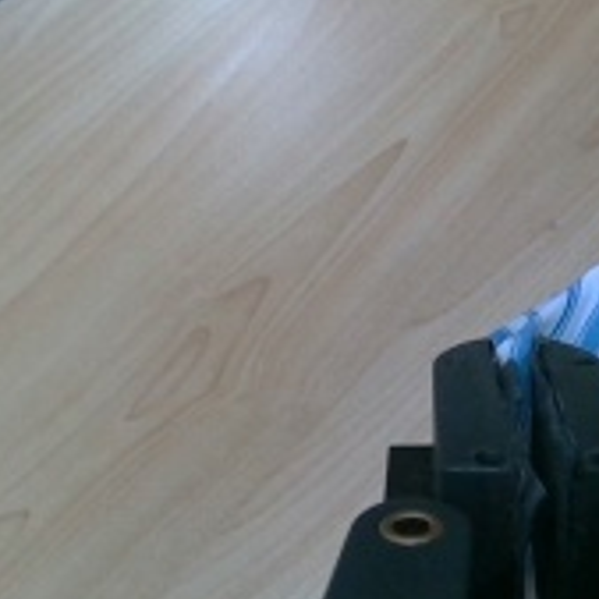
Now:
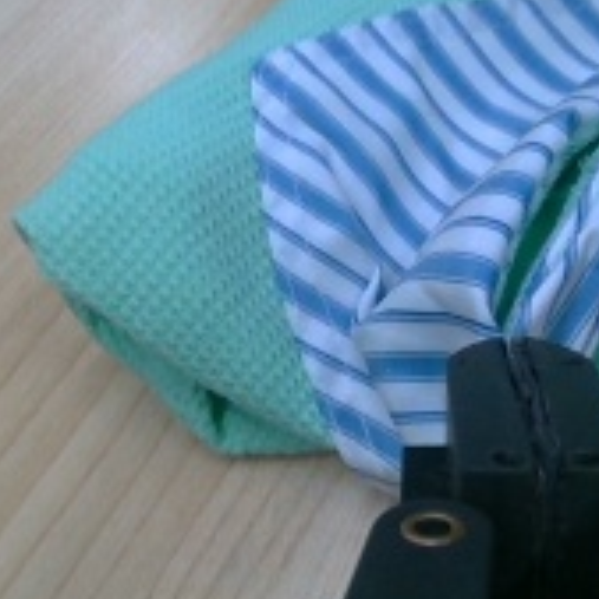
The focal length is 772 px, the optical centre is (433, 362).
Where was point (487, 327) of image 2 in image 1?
moved
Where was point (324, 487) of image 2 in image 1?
out of view
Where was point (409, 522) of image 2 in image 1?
on the gripper
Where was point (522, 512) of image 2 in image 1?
on the gripper
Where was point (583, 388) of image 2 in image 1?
on the gripper
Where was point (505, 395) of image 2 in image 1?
on the gripper
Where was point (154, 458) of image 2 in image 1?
out of view
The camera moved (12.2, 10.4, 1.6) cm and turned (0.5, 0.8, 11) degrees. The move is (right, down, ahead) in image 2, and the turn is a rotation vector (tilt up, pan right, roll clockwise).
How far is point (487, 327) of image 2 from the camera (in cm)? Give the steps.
Match in image 1: it moved, so can't triangulate
Estimated depth ≈ 11.1 cm
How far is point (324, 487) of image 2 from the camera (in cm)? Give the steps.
Match in image 1: out of view, so can't triangulate
Estimated depth ≈ 14.5 cm
